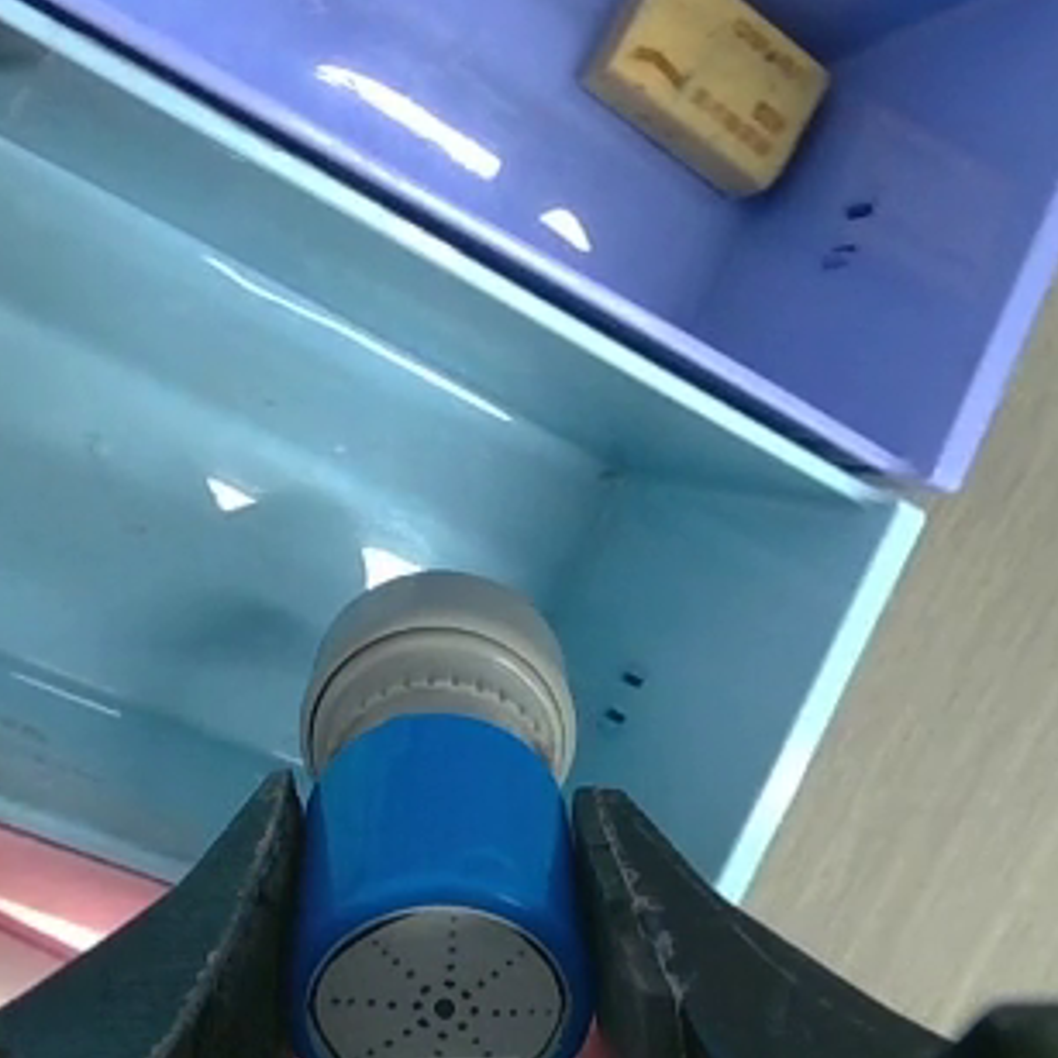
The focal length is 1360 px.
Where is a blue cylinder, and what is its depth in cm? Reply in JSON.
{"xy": [435, 973], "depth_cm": 11.5}
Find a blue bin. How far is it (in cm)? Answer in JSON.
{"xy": [22, 570], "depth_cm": 20.0}
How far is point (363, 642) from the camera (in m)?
0.154
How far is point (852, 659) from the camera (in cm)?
16.0
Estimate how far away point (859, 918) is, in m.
0.264
